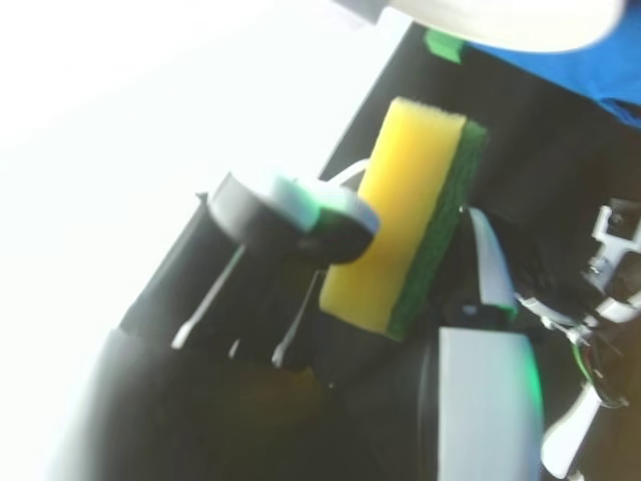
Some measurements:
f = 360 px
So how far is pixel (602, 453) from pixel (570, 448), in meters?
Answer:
Approximately 0.04 m
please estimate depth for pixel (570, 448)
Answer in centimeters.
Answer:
Approximately 52 cm
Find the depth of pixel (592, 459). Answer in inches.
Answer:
Approximately 20 in
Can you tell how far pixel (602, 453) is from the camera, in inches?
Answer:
Approximately 20 in
